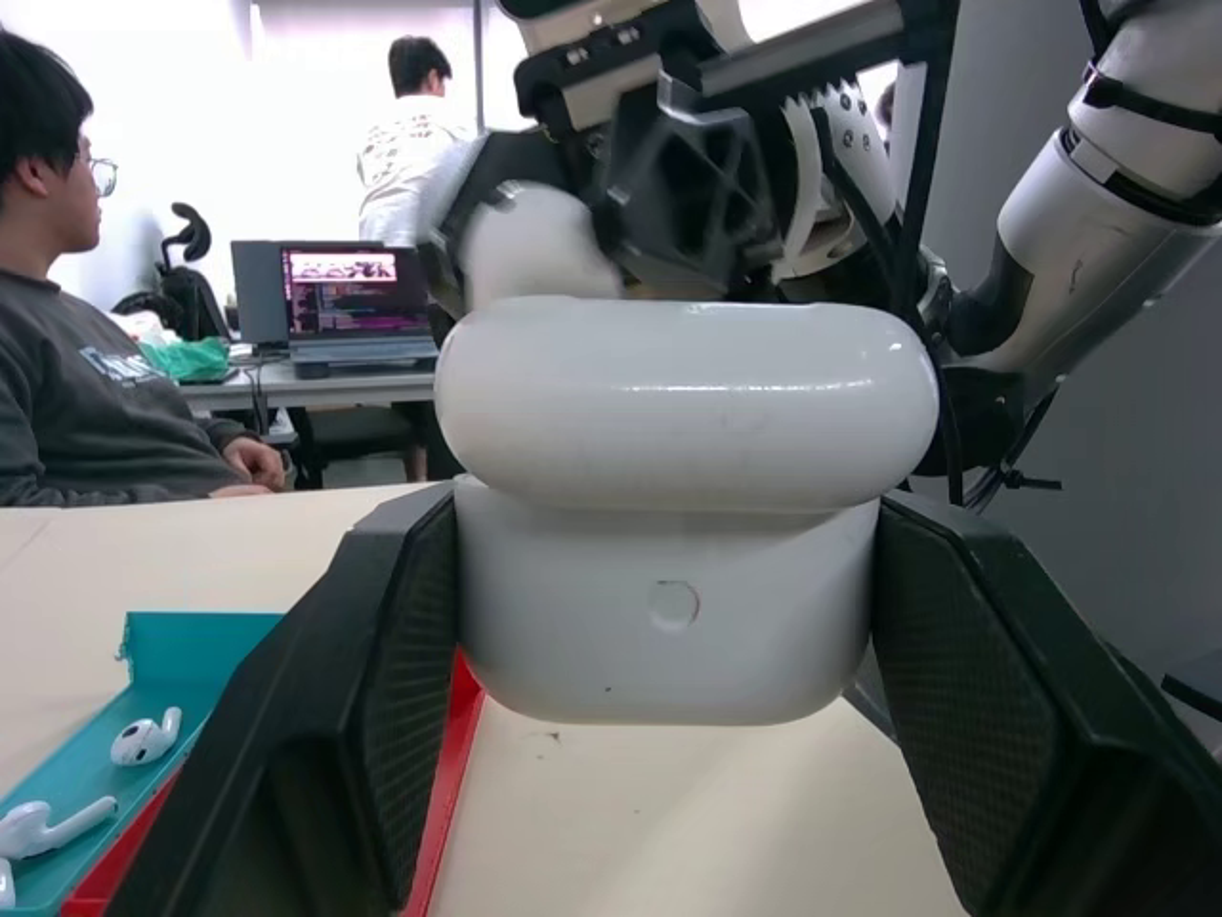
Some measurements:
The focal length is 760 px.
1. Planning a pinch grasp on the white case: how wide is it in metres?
Around 0.049 meters across.
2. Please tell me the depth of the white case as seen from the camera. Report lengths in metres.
It's about 0.086 meters away.
